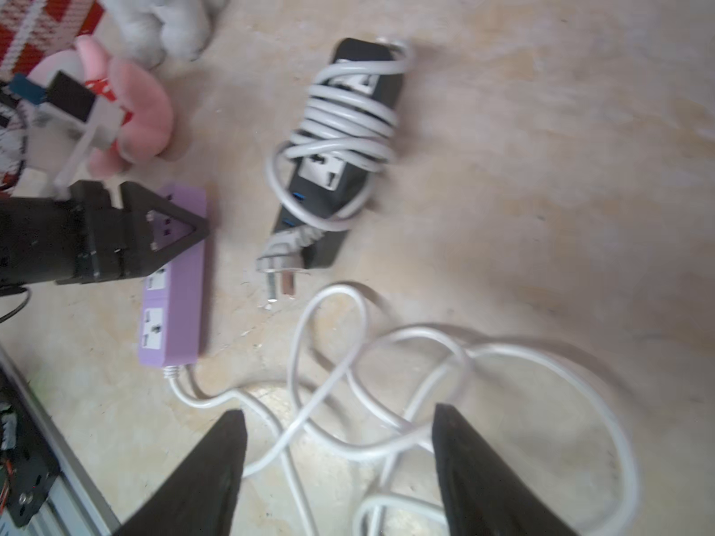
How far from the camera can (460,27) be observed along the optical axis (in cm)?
26.6

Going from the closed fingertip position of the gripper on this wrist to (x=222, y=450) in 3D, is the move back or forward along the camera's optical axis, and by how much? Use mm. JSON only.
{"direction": "back", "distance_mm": 18}

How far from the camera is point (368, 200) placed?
26.2 centimetres

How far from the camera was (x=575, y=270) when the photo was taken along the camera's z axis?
214mm

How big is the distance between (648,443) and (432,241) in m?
0.168

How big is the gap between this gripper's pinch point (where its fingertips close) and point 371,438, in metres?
0.154

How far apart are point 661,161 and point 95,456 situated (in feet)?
1.793

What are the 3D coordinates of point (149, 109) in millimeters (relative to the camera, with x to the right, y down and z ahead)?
(-226, -161, 307)

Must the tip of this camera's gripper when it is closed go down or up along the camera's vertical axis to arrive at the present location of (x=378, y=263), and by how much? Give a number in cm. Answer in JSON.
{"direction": "up", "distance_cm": 5.3}

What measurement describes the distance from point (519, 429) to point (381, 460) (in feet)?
0.319

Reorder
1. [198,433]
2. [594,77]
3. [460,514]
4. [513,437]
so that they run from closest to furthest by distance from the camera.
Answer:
[460,514] → [513,437] → [594,77] → [198,433]

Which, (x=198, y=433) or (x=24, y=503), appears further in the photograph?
(x=24, y=503)

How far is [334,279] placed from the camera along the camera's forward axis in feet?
0.853

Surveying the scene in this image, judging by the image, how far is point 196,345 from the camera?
0.910ft

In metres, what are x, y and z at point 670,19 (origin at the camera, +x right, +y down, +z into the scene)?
(0.218, -0.163, 0.224)

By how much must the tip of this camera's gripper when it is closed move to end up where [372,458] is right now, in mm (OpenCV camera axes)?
(16, 71, 112)

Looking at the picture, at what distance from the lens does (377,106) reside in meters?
0.207

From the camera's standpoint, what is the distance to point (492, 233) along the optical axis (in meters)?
0.232

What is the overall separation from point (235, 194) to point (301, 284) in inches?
4.77

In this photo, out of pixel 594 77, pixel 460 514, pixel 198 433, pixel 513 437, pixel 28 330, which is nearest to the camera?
pixel 460 514

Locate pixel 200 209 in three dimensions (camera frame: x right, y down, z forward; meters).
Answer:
(-0.161, -0.056, 0.295)

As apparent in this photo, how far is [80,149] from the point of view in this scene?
227 millimetres

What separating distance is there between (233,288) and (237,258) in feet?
0.092

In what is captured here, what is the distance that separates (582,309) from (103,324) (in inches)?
18.06

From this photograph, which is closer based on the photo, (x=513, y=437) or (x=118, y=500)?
(x=513, y=437)

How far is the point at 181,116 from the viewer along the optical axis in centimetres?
34.8

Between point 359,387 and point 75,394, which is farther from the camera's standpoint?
point 75,394
